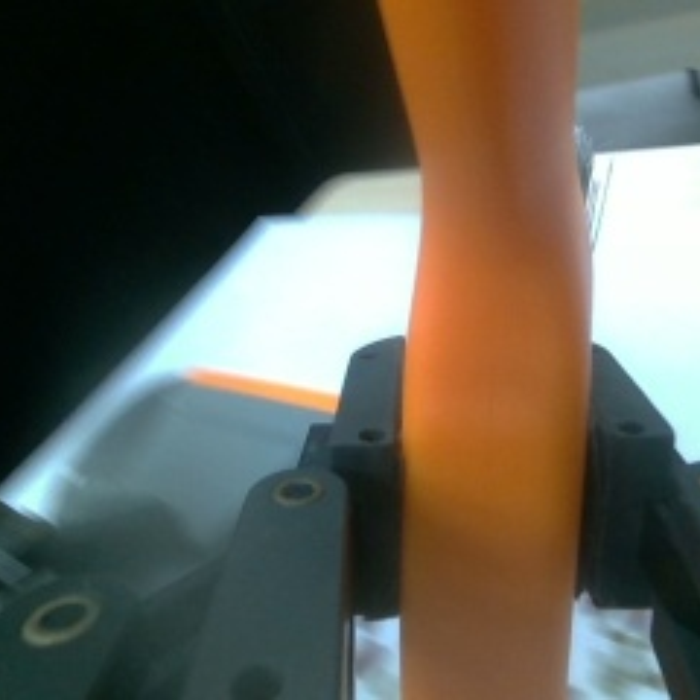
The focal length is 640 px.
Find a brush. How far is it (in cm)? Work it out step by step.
Location: (497, 351)
Endpoints: (406, 352), (590, 345)
Apparent span = sqrt((590 - 406)^2 + (352 - 345)^2) = 184 px
True span ≈ 2.3 cm
Depth = focal length * true span / apparent span = 640 * 2.3 / 184 = 8.0 cm
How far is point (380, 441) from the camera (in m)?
0.078
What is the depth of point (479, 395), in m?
0.076
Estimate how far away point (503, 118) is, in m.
0.072
